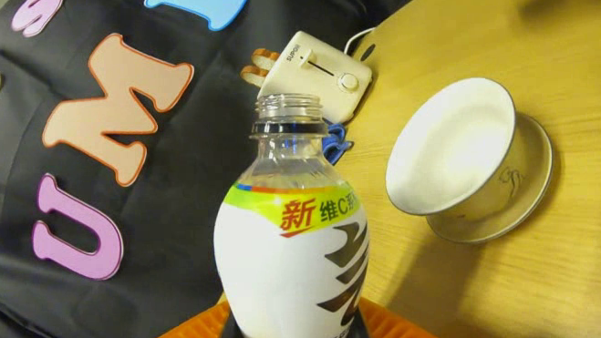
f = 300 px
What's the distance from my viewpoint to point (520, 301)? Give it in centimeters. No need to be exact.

9 cm

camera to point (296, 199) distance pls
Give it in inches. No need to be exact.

3 in

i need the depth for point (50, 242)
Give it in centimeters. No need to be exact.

56 cm

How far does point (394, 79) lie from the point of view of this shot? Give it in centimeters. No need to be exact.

42 cm

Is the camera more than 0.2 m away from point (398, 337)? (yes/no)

No

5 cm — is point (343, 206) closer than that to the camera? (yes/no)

No

